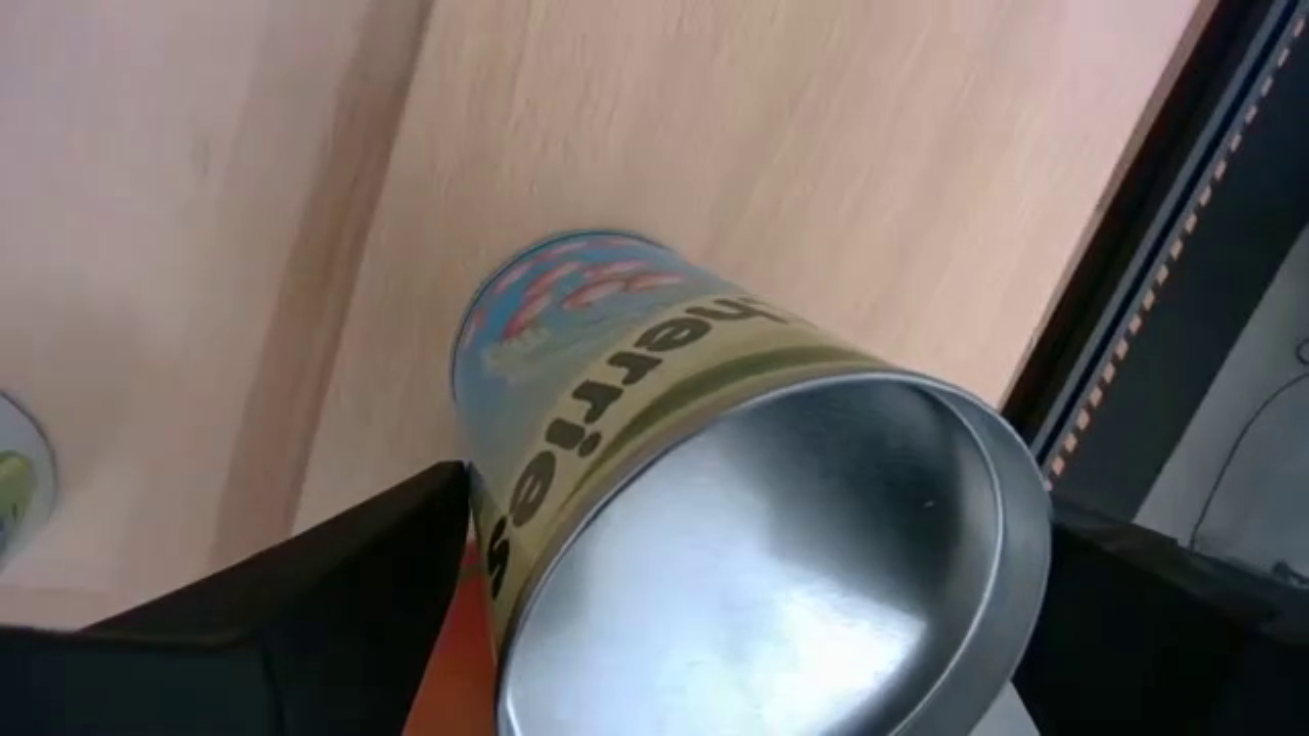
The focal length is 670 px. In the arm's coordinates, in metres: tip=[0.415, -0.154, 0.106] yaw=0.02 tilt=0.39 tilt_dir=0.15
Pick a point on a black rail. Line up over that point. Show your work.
Black rail: pixel (1146, 309)
Going straight down, the gripper lands at: (714, 485)
Offset right in the image ≈ 0.239 m
Offset up in the image ≈ -0.006 m, after correcting for the viewing angle (in raw pixels, the point is above the landing spot)
Image right, in the arm's axes = (cos(yaw), sin(yaw)) = (cos(0.02), sin(0.02)) = (1.000, 0.020)
Image up, in the arm's axes = (-sin(yaw), cos(yaw)) = (-0.020, 1.000)
Move = offset right · image right + offset up · image up = 0.239 · (1.000, 0.020) + (-0.006) · (-0.020, 1.000) = (0.239, -0.001) m
Target = tip + move = (0.415, -0.154) + (0.239, -0.001) = (0.654, -0.155) m
Length of the move = √(0.239² + (-0.001)²) = 0.239 m
Lined up before moving (within 0.02 m)? 0.239 ≥ 0.02, so no
